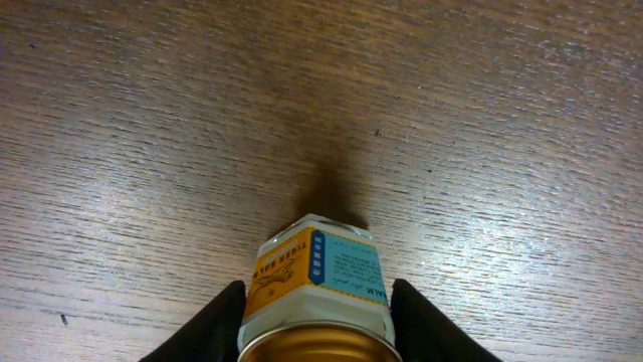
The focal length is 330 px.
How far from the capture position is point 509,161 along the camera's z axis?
0.10 metres

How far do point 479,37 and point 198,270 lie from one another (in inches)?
4.80

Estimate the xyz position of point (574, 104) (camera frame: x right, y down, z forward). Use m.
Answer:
(0.072, -0.022, 0.092)

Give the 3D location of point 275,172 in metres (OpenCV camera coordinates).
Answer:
(-0.015, -0.003, 0.104)

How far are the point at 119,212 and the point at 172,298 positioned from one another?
43mm

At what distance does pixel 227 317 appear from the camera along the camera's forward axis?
7.7 centimetres

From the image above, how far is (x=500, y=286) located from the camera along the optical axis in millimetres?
127

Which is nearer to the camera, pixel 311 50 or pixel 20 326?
pixel 311 50

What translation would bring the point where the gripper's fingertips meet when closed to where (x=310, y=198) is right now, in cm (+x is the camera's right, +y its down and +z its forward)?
(-0.3, -2.8, 1.3)

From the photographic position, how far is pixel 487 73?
89mm

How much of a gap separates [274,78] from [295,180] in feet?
0.10

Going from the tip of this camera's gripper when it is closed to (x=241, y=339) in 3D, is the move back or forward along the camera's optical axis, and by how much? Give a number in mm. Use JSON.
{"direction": "back", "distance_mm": 21}

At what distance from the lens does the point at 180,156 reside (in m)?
0.10

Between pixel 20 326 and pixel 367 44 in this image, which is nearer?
pixel 367 44

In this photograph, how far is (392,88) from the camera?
0.09 m

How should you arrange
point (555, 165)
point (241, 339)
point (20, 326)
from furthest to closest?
point (20, 326) → point (555, 165) → point (241, 339)

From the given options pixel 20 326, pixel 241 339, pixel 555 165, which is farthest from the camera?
pixel 20 326

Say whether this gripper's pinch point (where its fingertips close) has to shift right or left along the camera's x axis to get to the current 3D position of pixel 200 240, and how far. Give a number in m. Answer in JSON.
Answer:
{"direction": "left", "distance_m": 0.044}

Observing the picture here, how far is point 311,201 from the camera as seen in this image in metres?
0.11

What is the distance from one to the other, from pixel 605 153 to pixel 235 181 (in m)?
0.12

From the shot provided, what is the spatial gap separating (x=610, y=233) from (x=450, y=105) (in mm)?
80

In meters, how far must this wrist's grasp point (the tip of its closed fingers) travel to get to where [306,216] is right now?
0.03

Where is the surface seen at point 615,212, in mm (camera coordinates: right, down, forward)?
(100, 10, 110)

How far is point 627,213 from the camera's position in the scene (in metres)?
0.11

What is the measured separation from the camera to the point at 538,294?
0.13m

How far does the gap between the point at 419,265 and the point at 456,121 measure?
0.06 metres

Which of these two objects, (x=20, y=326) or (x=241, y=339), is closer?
(x=241, y=339)
